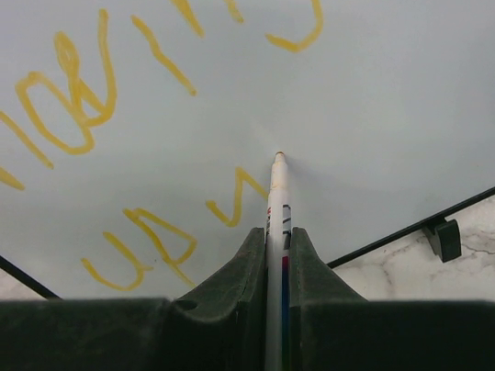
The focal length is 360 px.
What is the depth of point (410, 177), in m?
0.206
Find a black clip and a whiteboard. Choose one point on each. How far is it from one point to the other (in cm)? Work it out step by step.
Black clip: pixel (444, 236), depth ≈ 21.4 cm
Whiteboard: pixel (409, 89), depth ≈ 17.6 cm
Offset across the image ≈ 8.3 cm
Depth offset = 21.4 - 17.6 = 3.8 cm
Straight-line distance = √(offset across the image² + depth offset²) = √(8.3² + 3.8²) = 9.1 cm
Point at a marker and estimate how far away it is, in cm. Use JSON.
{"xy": [278, 231], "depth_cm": 13.9}
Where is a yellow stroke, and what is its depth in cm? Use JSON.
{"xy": [138, 22], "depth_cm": 14.0}
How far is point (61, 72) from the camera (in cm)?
14.5
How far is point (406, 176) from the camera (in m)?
0.205
